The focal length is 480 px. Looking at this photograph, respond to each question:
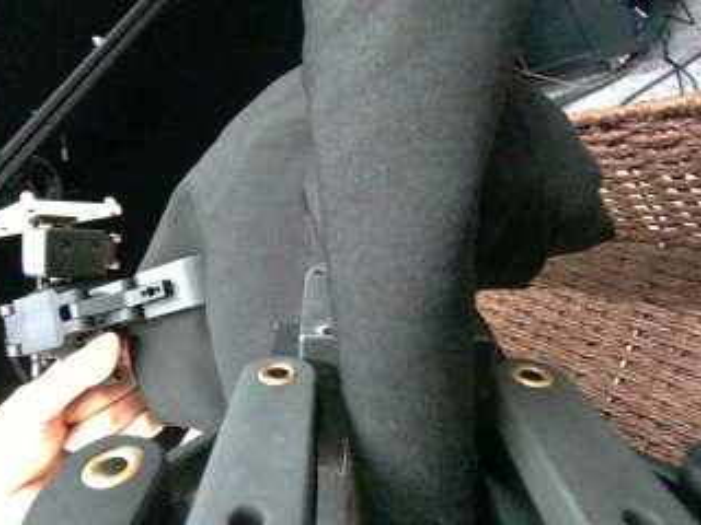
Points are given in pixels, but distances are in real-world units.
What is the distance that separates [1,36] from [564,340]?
3.507 feet

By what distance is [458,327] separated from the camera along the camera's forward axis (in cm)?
6.4

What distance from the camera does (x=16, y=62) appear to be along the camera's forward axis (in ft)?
2.864

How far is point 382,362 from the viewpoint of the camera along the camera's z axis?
64 mm

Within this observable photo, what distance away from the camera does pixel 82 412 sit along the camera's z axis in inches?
9.99

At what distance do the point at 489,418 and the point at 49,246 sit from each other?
0.275 metres

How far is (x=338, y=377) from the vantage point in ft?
0.261

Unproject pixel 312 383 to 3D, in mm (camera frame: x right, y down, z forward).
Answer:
(-6, 18, 70)

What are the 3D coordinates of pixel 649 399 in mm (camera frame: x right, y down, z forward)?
(164, 75, 268)

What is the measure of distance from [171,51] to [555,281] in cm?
98.6

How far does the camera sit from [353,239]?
0.209 ft

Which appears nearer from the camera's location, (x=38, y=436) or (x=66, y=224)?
(x=38, y=436)

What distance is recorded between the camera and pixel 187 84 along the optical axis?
3.465ft

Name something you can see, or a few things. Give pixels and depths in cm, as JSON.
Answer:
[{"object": "cloth", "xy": [412, 165], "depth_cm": 5.9}, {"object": "basket", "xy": [677, 272], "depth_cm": 29.9}]

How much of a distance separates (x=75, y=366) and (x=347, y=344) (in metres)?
0.221

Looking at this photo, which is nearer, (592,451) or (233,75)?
(592,451)

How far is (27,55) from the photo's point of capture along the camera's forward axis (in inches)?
34.67

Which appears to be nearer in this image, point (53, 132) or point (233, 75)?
point (53, 132)
